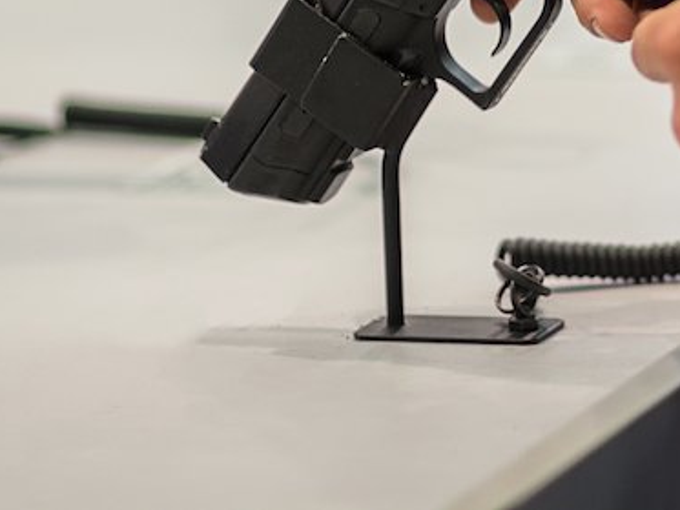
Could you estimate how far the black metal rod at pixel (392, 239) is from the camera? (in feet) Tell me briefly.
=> That's 3.9 ft.
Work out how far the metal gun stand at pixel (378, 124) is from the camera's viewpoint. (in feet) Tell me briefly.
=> That's 3.9 ft.
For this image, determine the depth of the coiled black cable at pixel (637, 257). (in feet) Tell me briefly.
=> The coiled black cable at pixel (637, 257) sits about 4.0 ft away.
